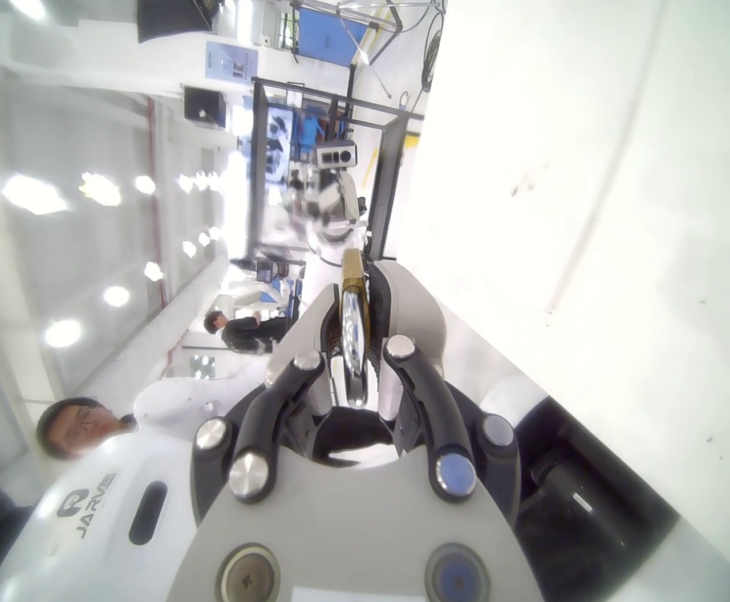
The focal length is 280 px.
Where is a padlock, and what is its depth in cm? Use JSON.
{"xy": [354, 302], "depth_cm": 10.5}
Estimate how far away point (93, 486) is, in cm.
27.9
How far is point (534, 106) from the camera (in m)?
0.310
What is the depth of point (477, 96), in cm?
41.9
